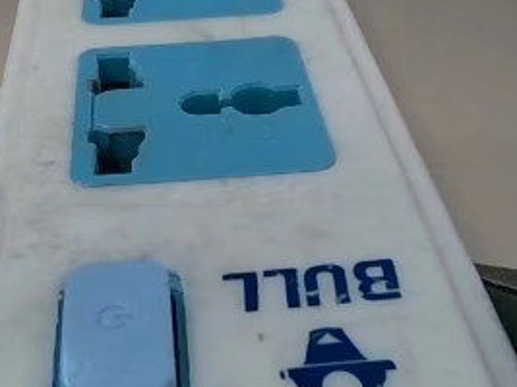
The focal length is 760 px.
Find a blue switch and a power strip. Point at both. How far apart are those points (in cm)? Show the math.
Blue switch: pixel (115, 382), depth ≈ 6.7 cm
Power strip: pixel (237, 386), depth ≈ 6.9 cm
Offset across the image ≈ 1.1 cm
Depth offset = 6.9 - 6.7 = 0.2 cm
Distance = sqrt(offset across the image^2 + depth offset^2) = sqrt(1.1^2 + 0.2^2) = 1.1 cm
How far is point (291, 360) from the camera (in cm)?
7.1
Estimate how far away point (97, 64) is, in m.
0.11
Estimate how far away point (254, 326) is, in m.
0.07
